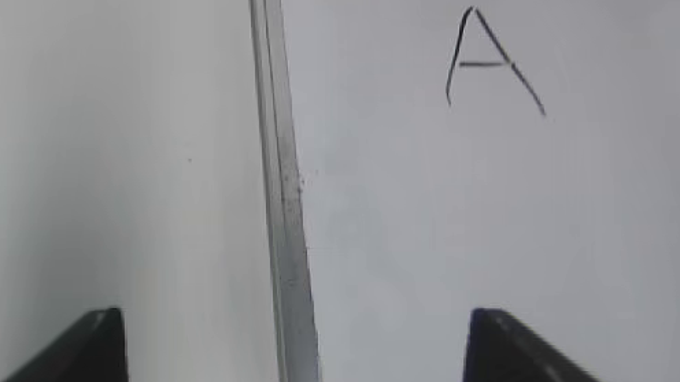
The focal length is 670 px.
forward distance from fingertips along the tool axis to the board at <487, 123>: 28.1 centimetres.
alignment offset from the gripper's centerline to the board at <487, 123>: 12.3 centimetres right; 3.9 centimetres down.
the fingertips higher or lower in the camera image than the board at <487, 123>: Lower.
